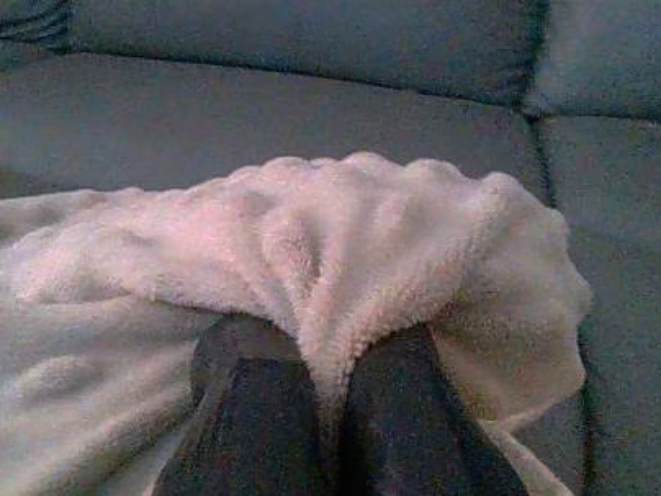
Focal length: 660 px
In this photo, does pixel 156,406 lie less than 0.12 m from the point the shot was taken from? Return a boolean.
True

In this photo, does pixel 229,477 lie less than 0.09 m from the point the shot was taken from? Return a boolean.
True

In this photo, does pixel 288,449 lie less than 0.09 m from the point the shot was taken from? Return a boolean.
True

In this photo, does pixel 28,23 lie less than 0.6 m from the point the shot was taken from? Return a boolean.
False

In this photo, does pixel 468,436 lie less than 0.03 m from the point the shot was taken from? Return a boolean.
False

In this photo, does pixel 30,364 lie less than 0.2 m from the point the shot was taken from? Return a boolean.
True

